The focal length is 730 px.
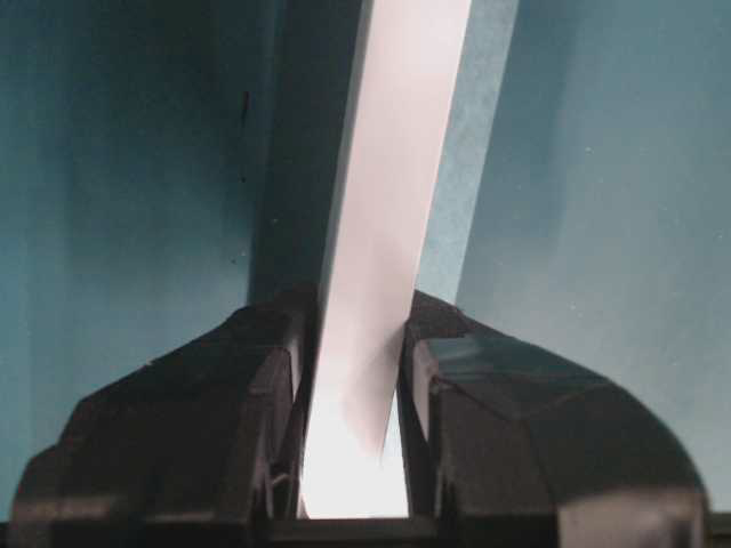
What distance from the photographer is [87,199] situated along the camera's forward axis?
15.3 centimetres

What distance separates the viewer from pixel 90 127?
148mm

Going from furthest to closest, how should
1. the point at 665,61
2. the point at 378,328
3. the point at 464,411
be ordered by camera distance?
the point at 665,61 → the point at 378,328 → the point at 464,411

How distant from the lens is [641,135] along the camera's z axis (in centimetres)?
16.0

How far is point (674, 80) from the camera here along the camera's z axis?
6.13 inches

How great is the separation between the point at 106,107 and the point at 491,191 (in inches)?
3.31

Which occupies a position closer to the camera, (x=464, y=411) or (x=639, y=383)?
(x=464, y=411)

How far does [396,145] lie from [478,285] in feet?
0.206

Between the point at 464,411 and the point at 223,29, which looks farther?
the point at 223,29

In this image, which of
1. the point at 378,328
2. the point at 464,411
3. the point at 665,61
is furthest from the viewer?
the point at 665,61

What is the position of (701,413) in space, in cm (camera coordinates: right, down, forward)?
(9.0, 3.7, 18.5)

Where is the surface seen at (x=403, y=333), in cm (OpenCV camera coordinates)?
(0.9, 1.1, 12.8)

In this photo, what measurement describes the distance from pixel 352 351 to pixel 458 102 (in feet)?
0.204

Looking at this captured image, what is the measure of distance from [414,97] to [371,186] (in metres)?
0.016

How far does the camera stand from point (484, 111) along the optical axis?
157 mm

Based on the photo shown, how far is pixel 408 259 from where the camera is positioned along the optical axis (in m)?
0.124

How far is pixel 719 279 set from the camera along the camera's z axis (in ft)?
0.566

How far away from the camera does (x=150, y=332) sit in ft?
0.538

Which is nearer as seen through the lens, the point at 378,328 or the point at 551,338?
the point at 378,328

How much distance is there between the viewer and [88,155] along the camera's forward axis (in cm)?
15.0

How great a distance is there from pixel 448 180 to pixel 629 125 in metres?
0.041

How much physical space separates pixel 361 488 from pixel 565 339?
69 millimetres

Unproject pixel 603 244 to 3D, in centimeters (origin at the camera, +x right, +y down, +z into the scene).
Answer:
(5.9, -0.6, 16.9)
